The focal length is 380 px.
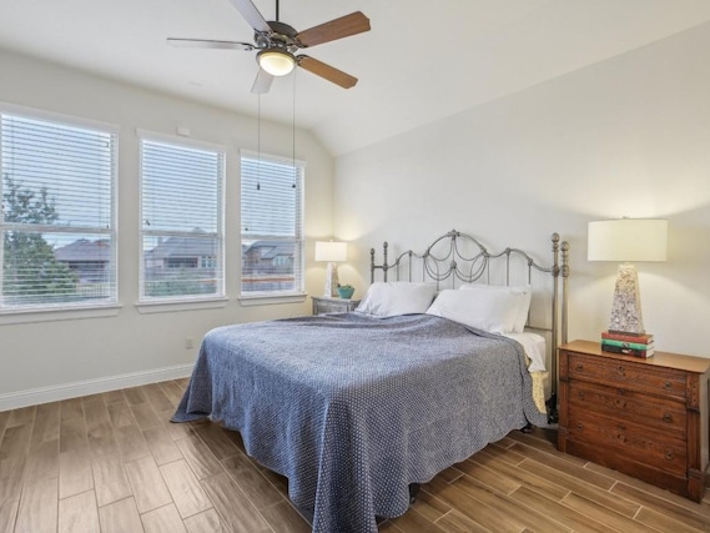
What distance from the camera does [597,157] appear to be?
2.71 metres

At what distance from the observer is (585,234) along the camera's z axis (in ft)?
9.05

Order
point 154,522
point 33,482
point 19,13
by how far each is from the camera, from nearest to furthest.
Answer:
point 154,522 → point 33,482 → point 19,13

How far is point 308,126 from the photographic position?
4.94 meters

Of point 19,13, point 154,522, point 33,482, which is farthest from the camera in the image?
point 19,13

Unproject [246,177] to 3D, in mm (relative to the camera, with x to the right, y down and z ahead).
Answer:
(-1300, -1064, 4574)

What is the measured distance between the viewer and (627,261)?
2359mm

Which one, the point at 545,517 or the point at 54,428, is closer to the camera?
the point at 545,517

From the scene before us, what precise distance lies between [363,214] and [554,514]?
3632 millimetres

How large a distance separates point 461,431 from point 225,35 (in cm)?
322

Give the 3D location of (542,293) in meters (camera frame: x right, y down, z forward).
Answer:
(1.53, 0.22, 3.04)

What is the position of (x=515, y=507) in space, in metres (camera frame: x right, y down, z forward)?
(0.83, 1.24, 1.92)

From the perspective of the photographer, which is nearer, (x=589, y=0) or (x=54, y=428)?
(x=589, y=0)

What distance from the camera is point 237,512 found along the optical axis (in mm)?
1911

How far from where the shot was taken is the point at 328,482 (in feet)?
5.21

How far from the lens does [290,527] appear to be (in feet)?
5.90

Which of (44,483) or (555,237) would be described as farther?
(555,237)

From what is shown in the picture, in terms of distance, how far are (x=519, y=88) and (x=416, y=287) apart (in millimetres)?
1947

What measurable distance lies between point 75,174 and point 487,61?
148 inches

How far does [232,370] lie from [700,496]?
2.72 m

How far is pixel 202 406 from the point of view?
2937 mm

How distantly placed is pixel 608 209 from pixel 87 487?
370 cm

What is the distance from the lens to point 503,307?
2.84 metres
